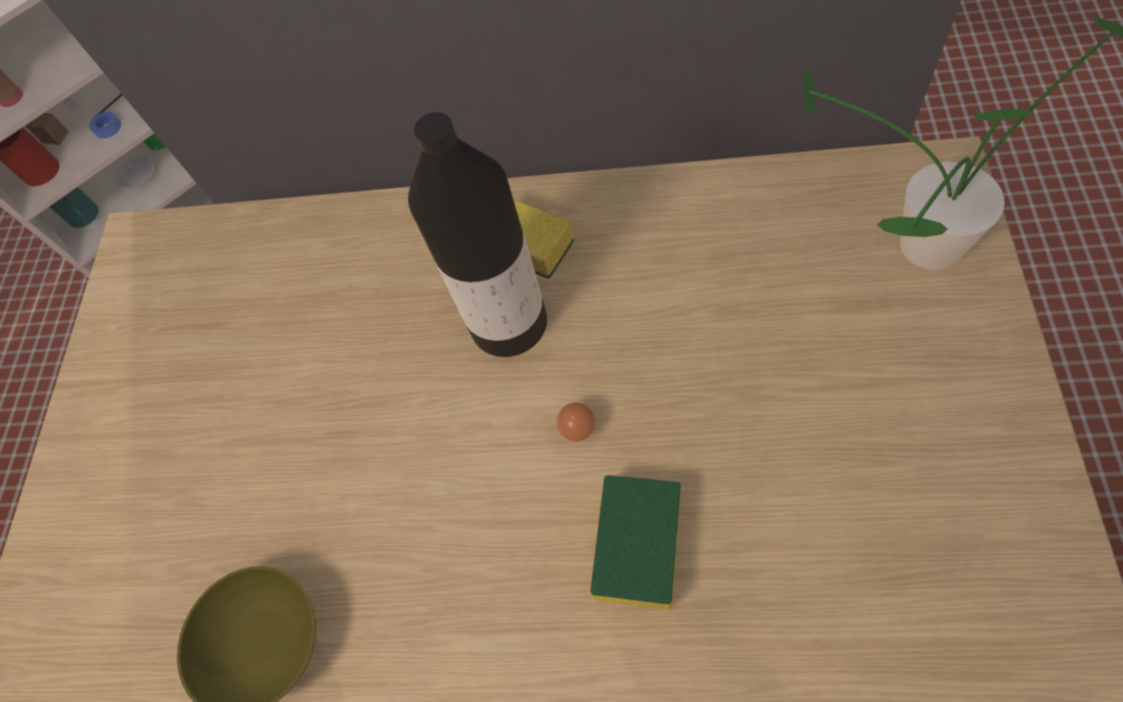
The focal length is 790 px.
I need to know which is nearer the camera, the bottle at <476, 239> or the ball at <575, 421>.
the bottle
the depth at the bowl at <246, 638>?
approximately 29.8 in
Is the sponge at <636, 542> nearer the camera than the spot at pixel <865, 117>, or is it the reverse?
the sponge at <636, 542>
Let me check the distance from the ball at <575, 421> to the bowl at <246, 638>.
approximately 14.8 in
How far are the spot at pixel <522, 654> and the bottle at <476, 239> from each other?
approximately 14.8 in
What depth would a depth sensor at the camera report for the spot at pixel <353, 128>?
approximately 45.6 in
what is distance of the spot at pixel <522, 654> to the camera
approximately 28.5 in
